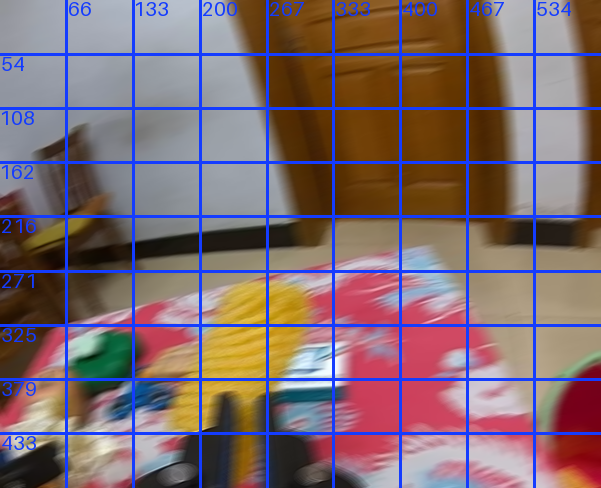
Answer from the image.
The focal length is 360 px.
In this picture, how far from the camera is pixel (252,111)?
57.4 inches.

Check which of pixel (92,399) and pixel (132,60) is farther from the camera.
Pixel (132,60).

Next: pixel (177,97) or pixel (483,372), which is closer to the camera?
Pixel (483,372).

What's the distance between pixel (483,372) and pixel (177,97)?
63.9 inches.

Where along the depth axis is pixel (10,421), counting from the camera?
11.5 inches.

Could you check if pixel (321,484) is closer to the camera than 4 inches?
Yes.

